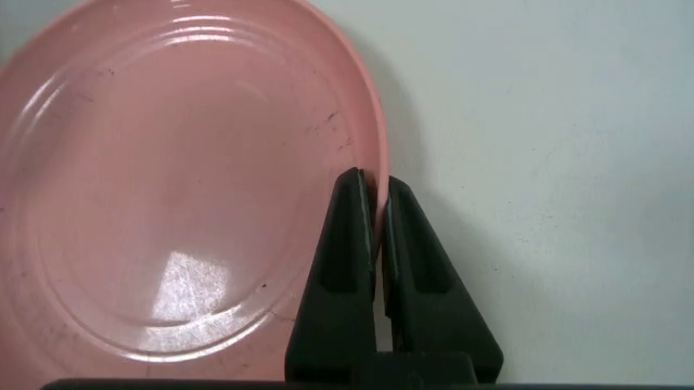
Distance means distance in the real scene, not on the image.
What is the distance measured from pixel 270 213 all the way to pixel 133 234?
0.196ft

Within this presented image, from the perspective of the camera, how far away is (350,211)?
10.6 cm

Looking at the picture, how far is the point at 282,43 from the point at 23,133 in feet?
0.427

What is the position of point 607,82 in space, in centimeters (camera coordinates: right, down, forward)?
(11.1, -4.7, 15.1)

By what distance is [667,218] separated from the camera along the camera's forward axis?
0.443 ft

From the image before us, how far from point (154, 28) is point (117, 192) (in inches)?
3.14

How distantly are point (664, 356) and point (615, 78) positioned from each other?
110 mm

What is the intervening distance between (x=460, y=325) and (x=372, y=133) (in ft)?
0.251

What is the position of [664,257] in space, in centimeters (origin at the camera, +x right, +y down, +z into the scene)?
(11.8, 2.4, 13.2)

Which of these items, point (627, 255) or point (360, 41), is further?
point (360, 41)

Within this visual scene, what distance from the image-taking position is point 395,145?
0.501 ft

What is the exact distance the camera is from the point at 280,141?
6.01 inches

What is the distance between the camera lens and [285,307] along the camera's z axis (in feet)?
0.445

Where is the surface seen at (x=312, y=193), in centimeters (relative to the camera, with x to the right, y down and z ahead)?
(-1.4, 0.0, 14.6)

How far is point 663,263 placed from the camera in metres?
0.132

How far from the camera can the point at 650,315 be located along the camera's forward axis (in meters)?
0.128

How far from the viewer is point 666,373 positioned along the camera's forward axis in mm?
124

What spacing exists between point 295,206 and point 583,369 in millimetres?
122

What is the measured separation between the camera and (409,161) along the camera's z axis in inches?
5.93
